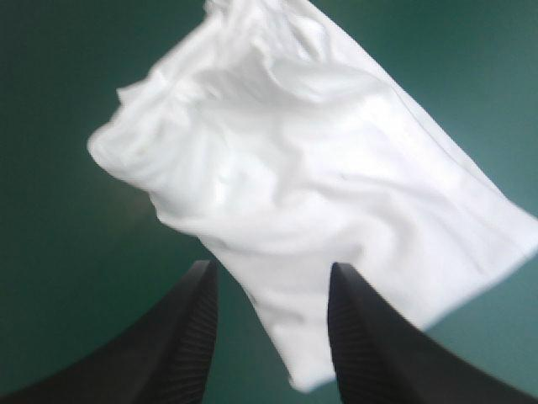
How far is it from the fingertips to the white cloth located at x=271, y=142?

The white cloth located at x=271, y=142 lies roughly 0.184 m from the fingertips.

